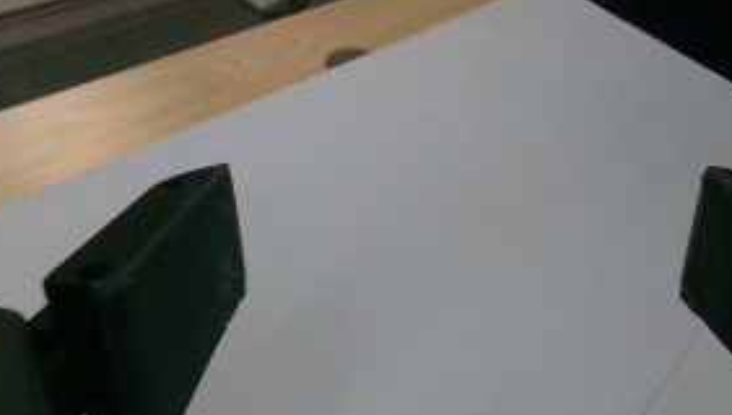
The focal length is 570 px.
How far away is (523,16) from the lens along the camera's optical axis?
513 mm

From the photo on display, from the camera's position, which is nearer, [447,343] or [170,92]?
[447,343]

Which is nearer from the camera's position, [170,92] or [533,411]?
[533,411]

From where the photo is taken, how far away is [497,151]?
14.87 inches

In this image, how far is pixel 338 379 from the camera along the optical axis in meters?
0.254

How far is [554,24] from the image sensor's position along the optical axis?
0.513m

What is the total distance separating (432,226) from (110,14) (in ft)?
5.347

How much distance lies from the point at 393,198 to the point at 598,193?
140 mm

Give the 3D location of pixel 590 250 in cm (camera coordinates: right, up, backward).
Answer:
(13.5, -2.6, -32.5)

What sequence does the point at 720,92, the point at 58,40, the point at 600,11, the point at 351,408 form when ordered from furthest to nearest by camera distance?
the point at 58,40
the point at 600,11
the point at 720,92
the point at 351,408

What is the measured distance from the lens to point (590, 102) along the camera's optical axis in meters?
0.433

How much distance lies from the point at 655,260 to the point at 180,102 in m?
0.333

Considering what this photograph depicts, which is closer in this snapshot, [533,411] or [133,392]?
[133,392]

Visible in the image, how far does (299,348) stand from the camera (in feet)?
0.864

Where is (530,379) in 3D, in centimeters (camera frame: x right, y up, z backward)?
(8.0, -8.4, -26.2)

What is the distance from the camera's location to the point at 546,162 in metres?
0.375

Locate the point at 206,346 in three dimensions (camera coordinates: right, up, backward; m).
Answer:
(-0.025, -0.022, -0.090)

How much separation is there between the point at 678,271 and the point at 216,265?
0.312m

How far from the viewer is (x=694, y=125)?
0.429 meters

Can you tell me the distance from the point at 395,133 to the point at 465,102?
0.069m

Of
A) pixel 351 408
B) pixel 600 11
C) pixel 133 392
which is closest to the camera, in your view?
pixel 133 392

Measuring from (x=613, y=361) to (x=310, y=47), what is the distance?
1.118 feet

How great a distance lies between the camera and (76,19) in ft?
5.385
